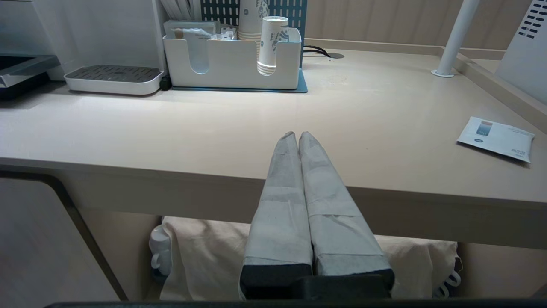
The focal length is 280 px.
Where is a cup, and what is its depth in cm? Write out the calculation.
Location: (274, 35)
Endpoints: (272, 65), (277, 16)
Apparent size = sqrt((277 - 272)^2 + (65 - 16)^2) = 49 px
Physical size: about 9.6 cm
Distance from the camera = focal length * physical size / apparent size = 280 * 9.6 / 49 = 54.9 cm
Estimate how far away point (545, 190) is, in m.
0.38
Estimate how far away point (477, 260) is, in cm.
63.7
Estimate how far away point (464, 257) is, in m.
0.68
